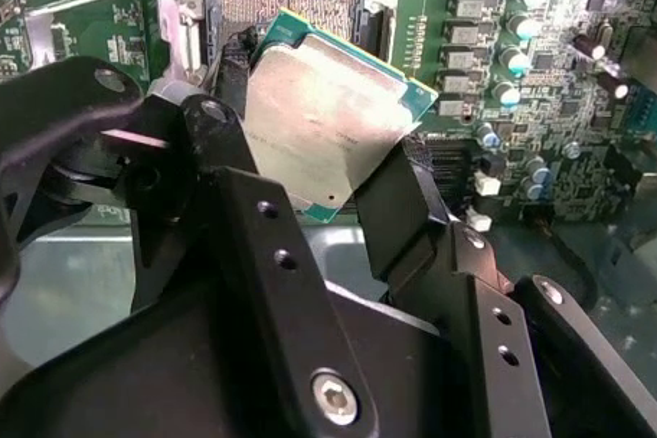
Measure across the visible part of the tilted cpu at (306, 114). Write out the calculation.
True size ≈ 4.1 cm
Opposite edges: (248, 80), (382, 160)
Size in pixels = √((382 − 248)² + (160 − 80)²) = 156 px
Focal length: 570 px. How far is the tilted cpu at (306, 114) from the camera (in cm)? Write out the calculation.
Depth = focal length × true size ÷ size in pixels = 570 × 4.1 ÷ 156 = 15.0 cm
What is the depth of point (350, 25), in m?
0.22
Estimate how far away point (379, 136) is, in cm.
14.9
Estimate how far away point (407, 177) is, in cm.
14.0
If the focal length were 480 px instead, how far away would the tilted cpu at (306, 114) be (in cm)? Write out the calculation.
Depth = focal length × true size ÷ size in pixels = 480 × 4.1 ÷ 156 = 12.6 cm
